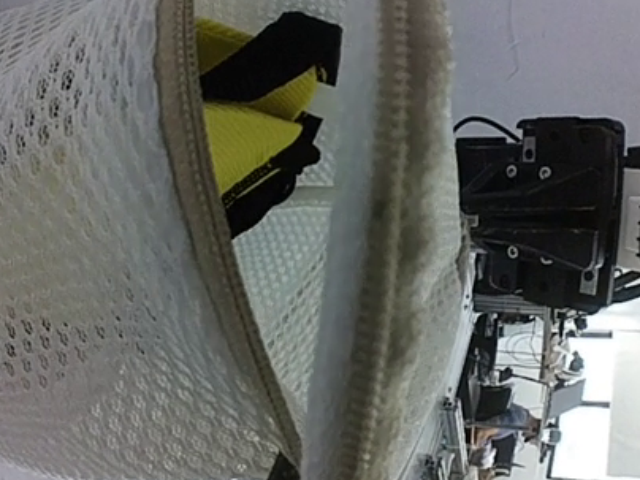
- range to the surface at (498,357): 3.363 metres.
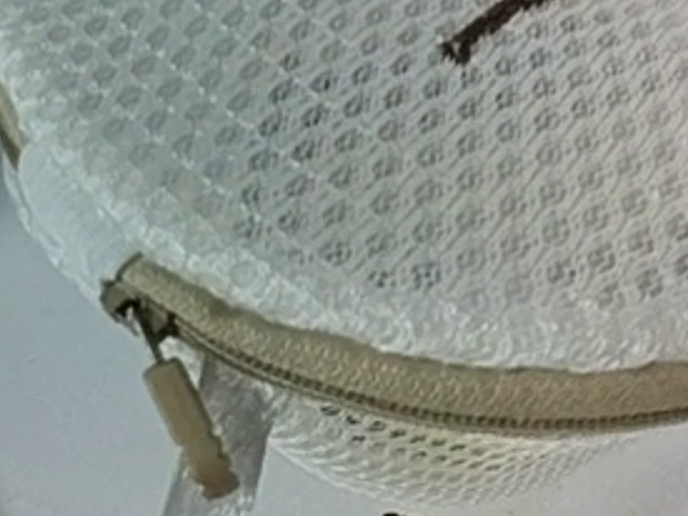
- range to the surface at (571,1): 0.108 metres.
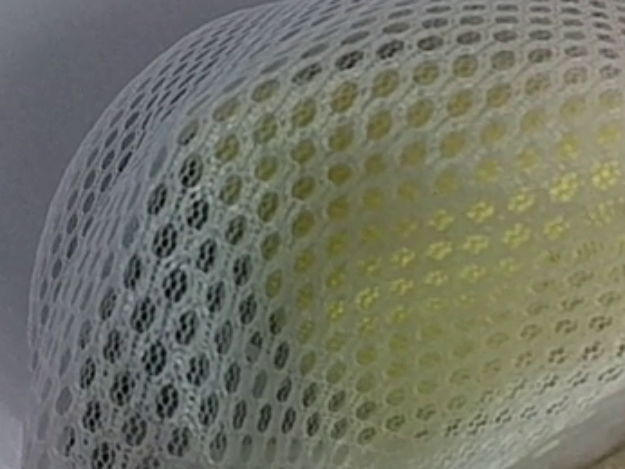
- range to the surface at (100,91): 0.145 metres.
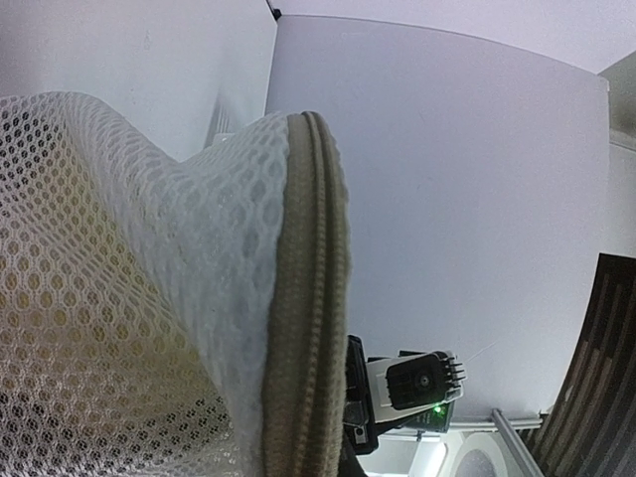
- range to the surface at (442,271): 0.783 metres.
